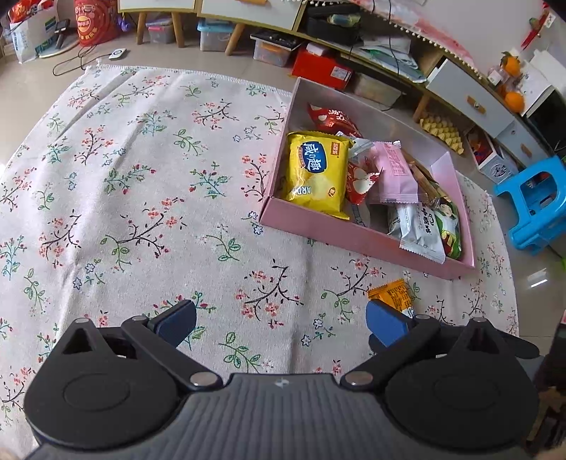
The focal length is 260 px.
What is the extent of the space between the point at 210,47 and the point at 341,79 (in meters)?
0.564

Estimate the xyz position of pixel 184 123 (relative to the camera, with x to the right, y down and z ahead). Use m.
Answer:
(-0.109, -0.132, 0.262)

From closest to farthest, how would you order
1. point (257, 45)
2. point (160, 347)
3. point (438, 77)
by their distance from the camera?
point (160, 347) → point (438, 77) → point (257, 45)

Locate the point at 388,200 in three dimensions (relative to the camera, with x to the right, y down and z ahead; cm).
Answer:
(10.3, -3.9, 23.3)

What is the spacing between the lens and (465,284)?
28.5cm

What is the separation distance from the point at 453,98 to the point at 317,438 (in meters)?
1.186

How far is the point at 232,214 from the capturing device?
0.233m

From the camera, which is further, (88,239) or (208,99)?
(208,99)

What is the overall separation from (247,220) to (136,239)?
0.100m

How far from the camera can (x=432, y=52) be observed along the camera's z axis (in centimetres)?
70.1

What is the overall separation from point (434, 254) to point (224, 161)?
0.228 m

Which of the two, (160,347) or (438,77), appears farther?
(438,77)

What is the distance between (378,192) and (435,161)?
0.670 ft

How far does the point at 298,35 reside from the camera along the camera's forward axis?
750 millimetres

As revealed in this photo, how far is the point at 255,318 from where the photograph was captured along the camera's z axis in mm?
201

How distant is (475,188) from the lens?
39.0 cm

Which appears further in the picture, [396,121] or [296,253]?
[396,121]

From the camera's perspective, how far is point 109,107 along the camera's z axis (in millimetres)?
247

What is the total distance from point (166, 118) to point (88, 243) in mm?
165

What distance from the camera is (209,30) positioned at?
2.530 ft

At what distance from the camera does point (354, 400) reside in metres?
0.052

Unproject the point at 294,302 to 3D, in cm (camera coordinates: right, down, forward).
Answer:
(1.1, 5.1, 21.6)

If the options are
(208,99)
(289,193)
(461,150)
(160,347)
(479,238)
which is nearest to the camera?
(160,347)
